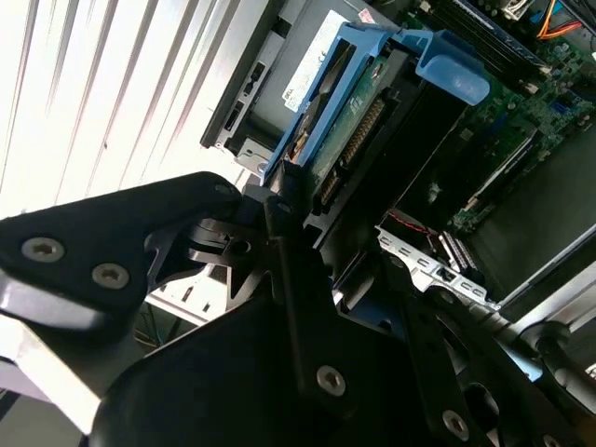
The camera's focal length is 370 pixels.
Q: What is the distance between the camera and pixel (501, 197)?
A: about 477 mm
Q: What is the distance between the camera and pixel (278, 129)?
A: about 313 mm
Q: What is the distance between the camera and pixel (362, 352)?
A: about 80 mm
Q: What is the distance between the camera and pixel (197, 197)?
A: about 102 mm
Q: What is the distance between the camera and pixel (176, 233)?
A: about 94 mm
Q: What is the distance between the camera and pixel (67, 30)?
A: about 433 mm
